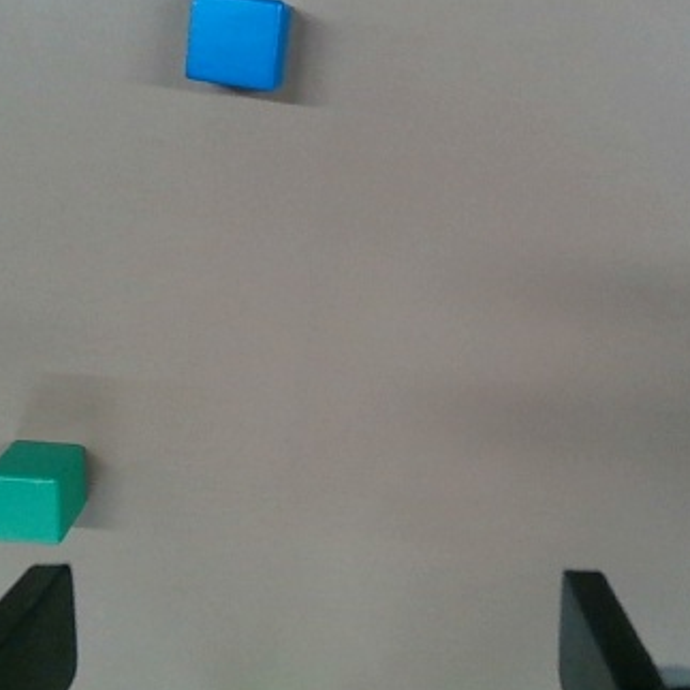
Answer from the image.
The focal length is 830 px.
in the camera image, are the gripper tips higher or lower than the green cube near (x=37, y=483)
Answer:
Lower.
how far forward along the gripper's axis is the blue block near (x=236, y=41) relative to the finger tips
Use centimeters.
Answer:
About 31.3 centimeters.
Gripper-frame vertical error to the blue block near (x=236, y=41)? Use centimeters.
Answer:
16.2 centimeters up.
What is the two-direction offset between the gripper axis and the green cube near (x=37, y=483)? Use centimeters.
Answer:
21.0 centimeters left / 10.9 centimeters down.
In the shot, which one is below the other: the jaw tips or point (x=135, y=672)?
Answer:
Point (x=135, y=672).
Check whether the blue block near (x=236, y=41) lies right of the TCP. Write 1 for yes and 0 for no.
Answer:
0
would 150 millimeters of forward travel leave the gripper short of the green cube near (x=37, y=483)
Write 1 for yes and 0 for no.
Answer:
1
